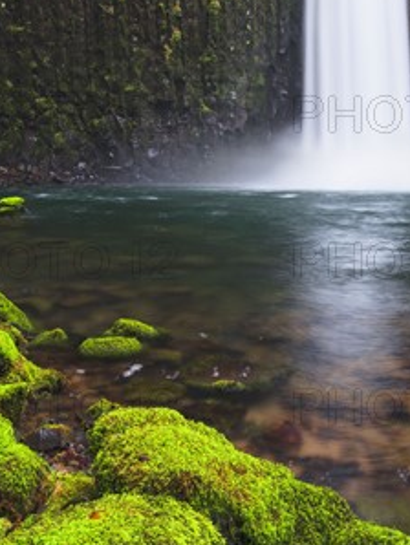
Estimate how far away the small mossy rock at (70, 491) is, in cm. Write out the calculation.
Edge pixels: (51, 491), (95, 491)
Physical size ≈ 24.7 cm
Size in the image = 95 - 51 = 44 px
Focal length ≈ 670 px
Distance = focal length · physical size / size in the image = 670 · 24.7 / 44 = 376.1 cm
